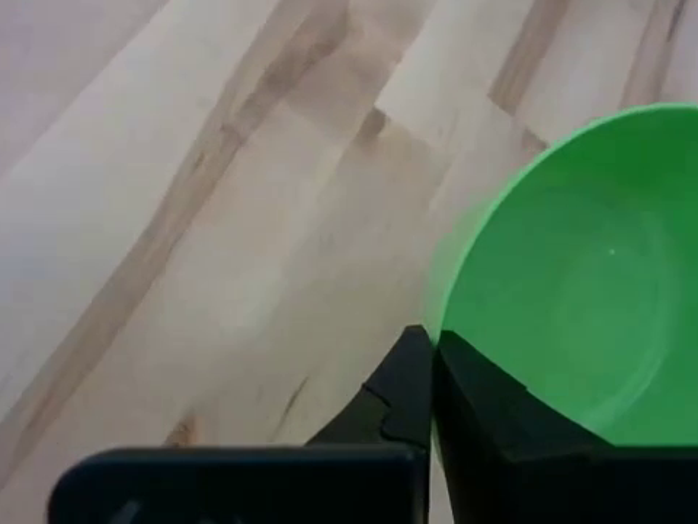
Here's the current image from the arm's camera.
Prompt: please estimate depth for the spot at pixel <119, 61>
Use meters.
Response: 0.179 meters.

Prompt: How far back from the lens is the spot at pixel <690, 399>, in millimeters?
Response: 146 millimeters.

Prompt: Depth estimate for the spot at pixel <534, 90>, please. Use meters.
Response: 0.239 meters.

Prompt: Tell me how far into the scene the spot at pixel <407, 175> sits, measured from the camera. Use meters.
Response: 0.207 meters.

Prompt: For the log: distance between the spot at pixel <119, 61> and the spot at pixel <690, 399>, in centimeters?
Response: 23.2 centimeters.

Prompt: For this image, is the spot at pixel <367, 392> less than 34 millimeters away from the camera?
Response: No.

